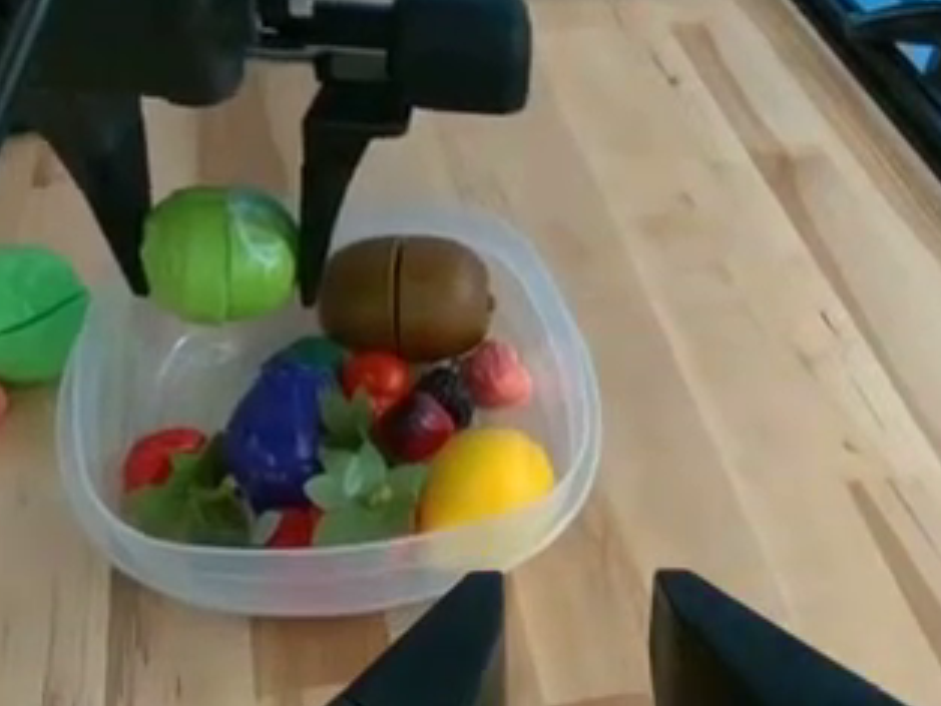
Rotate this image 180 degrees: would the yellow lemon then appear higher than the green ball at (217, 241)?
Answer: yes
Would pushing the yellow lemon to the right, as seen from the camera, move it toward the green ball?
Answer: no
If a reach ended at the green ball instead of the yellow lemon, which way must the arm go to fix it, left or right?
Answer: right
